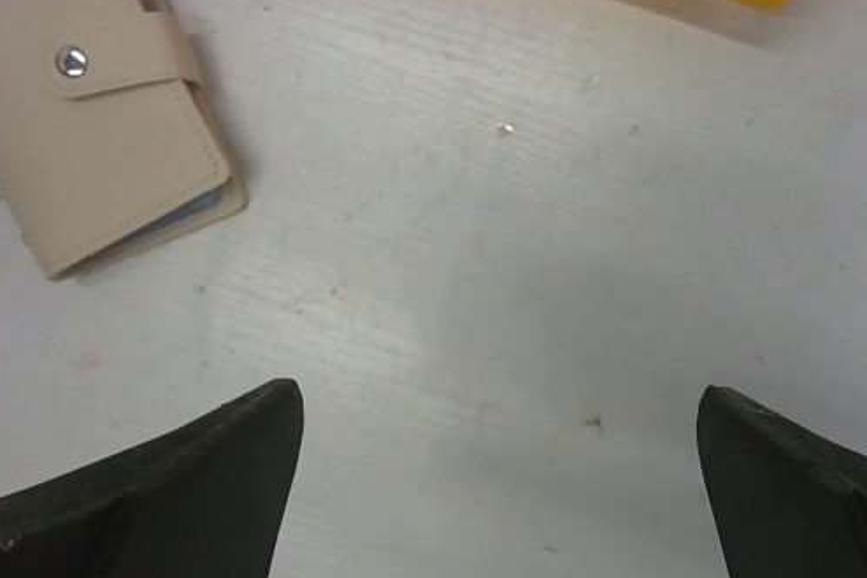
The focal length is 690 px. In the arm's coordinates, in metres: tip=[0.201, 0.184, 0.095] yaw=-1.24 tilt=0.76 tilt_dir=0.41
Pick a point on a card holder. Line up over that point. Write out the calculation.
Card holder: pixel (88, 116)
Spot straight below the gripper: (522, 337)
Gap right in the image ≈ -0.140 m
Gap up in the image ≈ 0.073 m
Image right, in the arm's axes = (cos(yaw), sin(yaw)) = (cos(-1.24), sin(-1.24)) = (0.325, -0.946)
Image up, in the arm's axes = (-sin(yaw), cos(yaw)) = (0.946, 0.325)
Move = gap right × image right + gap up × image up = -0.140 × (0.325, -0.946) + 0.073 × (0.946, 0.325) = (0.024, 0.156) m
New position = tip + move = (0.201, 0.184) + (0.024, 0.156) = (0.225, 0.340) m
Length of the move = √(0.024² + 0.156²) = 0.158 m
Lined up before the move (within 0.02 m)? 0.158 ≥ 0.02, so no
